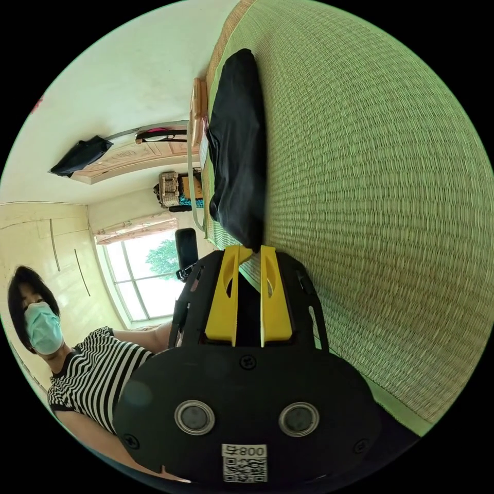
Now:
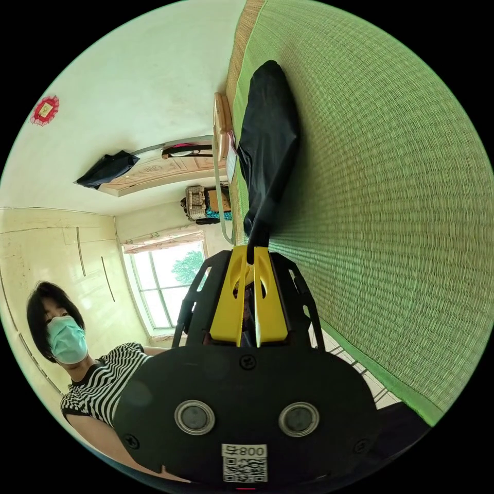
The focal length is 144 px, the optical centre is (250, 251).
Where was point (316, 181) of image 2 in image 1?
[271, 165]
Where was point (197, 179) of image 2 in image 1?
[171, 165]
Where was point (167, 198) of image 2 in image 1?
[140, 184]
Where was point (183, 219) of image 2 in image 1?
[156, 206]
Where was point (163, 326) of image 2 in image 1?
[140, 319]
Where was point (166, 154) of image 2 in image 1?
[140, 139]
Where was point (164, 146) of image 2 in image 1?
[139, 130]
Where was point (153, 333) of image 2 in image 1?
[130, 327]
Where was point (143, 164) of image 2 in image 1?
[117, 149]
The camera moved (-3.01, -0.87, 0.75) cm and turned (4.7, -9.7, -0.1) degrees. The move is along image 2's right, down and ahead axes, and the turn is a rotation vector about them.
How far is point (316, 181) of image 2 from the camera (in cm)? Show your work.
Same point in image 1: (271, 165)
Lens distortion: too large to triangulate
Depth ≈ 16.9 cm
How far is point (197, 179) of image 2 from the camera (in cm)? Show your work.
Same point in image 1: (171, 165)
Lens distortion: too large to triangulate
Depth ≈ 202.4 cm
